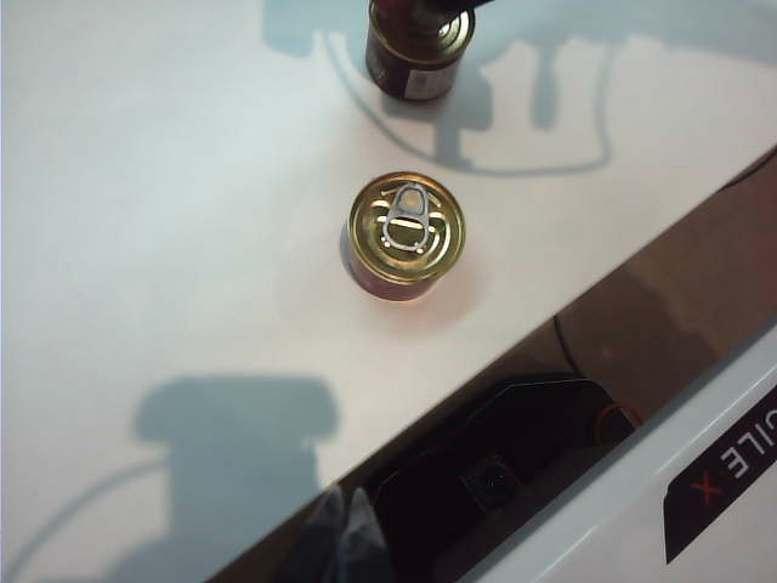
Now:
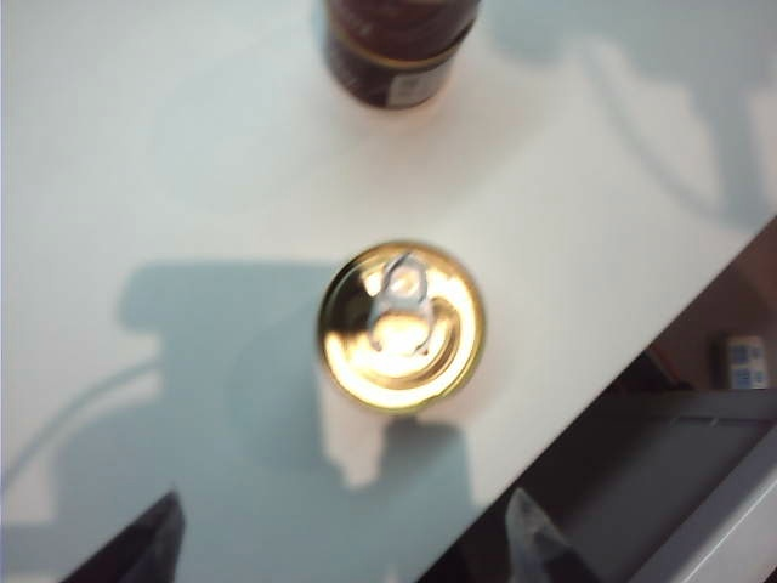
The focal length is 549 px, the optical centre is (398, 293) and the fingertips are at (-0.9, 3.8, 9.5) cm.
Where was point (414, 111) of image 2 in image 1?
[427, 106]
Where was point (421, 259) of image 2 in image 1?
[424, 186]
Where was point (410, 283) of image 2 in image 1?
[415, 201]
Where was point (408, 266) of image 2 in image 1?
[413, 191]
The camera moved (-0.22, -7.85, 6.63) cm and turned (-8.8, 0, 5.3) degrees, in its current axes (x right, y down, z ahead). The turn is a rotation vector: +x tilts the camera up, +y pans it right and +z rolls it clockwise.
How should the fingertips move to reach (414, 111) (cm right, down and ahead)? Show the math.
In image 1: (427, 106)
Lens distortion: small
With the camera's turn undone = (427, 106) rotated by (8.8, 0, -5.3) degrees = (406, 4)
Parallax in y = 4 − 111 = -107 px
Pixels from centre = 4 − 293 = -289 px
Depth = (focal length × move down − pixels from centre × move ahead) ÷ parallax = (549 × (-7.85) − (-289) × 6.63) ÷ (-107) = (-4309.65 − (-1916.07)) ÷ (-107) = -2393.58 ÷ (-107) = 22.4 cm
Right of the camera = (x − centre x) × depth ÷ focal length = (414 − 398) × 22.4 ÷ 549 = 0.7 cm
Down from the camera = (y − centre y) × depth ÷ focal length = (111 − 293) × 22.4 ÷ 549 = -7.4 cm
From the fingertips = (right, down, depth) − fingertips = (0.7, -7.4, 22.4) − (-0.9, 3.8, 9.5) = (1.6, -11.2, 12.9) cm
Is that point where the fingertips would close? no
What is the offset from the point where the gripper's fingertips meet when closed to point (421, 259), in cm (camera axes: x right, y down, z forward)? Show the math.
In image 1: (424, 186)
Lens distortion: small
With the camera's turn undone = (424, 186) rotated by (8.8, 0, -5.3) degrees = (411, 93)
Parallax in y = 93 − 259 = -166 px
Pixels from centre = 93 − 293 = -200 px
Depth = (focal length × move down − pixels from centre × move ahead) ÷ parallax = (549 × (-7.85) − (-200) × 6.63) ÷ (-166) = (-4309.65 − (-1326)) ÷ (-166) = -2983.65 ÷ (-166) = 18.0 cm
Right of the camera = (x − centre x) × depth ÷ focal length = (421 − 398) × 18.0 ÷ 549 = 0.8 cm
Down from the camera = (y − centre y) × depth ÷ focal length = (259 − 293) × 18.0 ÷ 549 = -1.1 cm
From the fingertips = (right, down, depth) − fingertips = (0.8, -1.1, 18.0) − (-0.9, 3.8, 9.5) = (1.7, -4.9, 8.5) cm
Is that point where the fingertips would close? no
